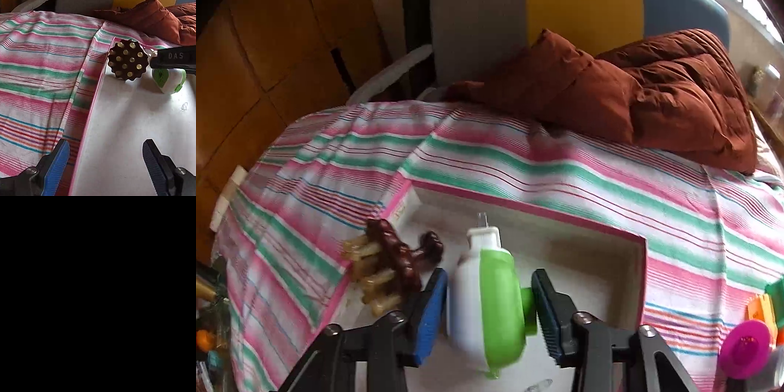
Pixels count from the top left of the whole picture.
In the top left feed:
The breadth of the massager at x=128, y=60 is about 5.9 cm.
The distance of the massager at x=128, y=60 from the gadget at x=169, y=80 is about 6.8 cm.
